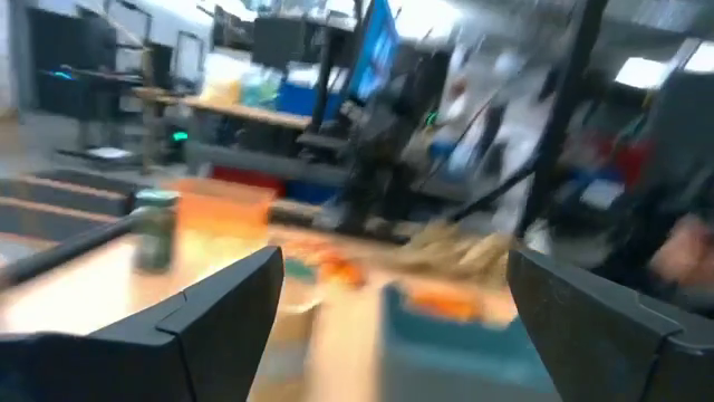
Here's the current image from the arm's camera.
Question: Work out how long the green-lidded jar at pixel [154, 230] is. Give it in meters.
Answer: Approximately 0.108 m.

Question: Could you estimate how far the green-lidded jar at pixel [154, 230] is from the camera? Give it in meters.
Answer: Approximately 0.464 m.

